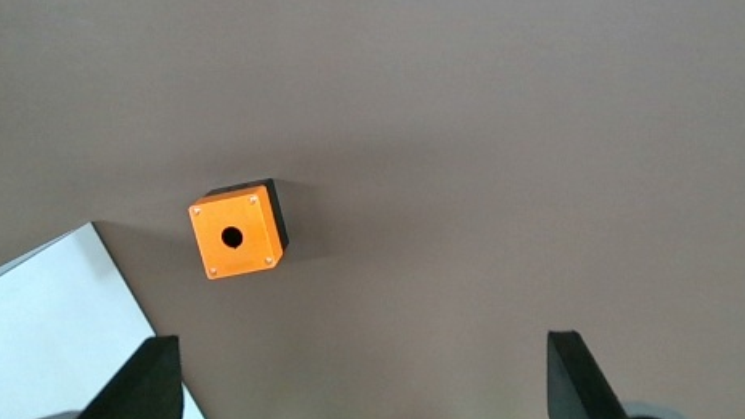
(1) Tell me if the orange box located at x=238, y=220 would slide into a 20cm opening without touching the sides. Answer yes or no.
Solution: Yes
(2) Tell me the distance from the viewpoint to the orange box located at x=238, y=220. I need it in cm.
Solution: 60.9
